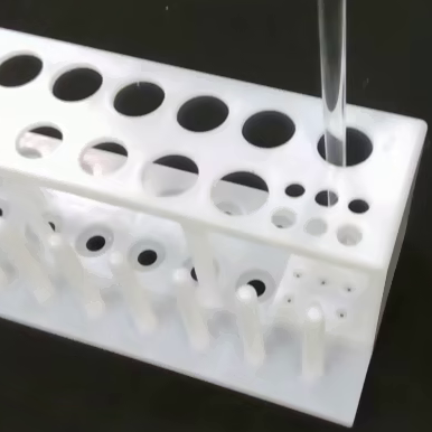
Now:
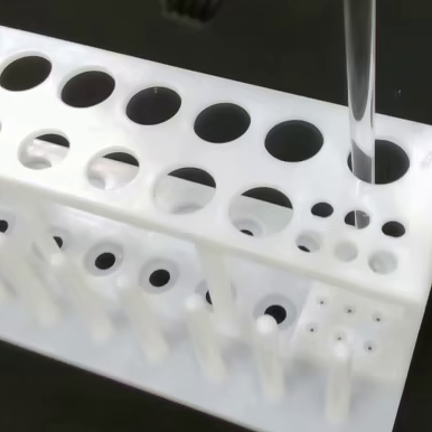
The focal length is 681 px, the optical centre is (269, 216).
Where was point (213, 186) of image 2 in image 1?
[195, 172]
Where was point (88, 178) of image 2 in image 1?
[81, 166]
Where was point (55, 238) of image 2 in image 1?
[49, 223]
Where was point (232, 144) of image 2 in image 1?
[212, 133]
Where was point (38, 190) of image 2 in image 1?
[36, 178]
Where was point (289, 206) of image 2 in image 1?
[265, 188]
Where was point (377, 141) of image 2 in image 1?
[348, 129]
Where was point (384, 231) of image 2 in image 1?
[350, 208]
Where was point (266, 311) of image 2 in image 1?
[247, 284]
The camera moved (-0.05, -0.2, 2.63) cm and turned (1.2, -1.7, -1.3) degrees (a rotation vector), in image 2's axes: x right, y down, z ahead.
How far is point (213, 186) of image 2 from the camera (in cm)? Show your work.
In image 1: (195, 172)
Lens distortion: small
With the camera's turn undone = (195, 172) rotated by (-1.2, 1.7, 1.3) degrees = (216, 185)
Parallax in x = 216 - 213 = 3 px, too small to triangulate
Depth by eye ≈ 34.6 cm
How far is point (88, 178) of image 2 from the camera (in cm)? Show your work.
In image 1: (81, 166)
Lens distortion: small
With the camera's turn undone = (81, 166) rotated by (-1.2, 1.7, 1.3) degrees = (104, 177)
Parallax in x = 104 - 88 = 16 px
Pixels from centre = 104 - 269 = -165 px
Depth = (focal length × move right - pixels from centre × move ahead) / parallax = (681 × (-0.05) - (-165) × 2.63) / 16 = (-34.05 - (-433.95)) / 16 = 399.9 / 16 = 25.0 cm
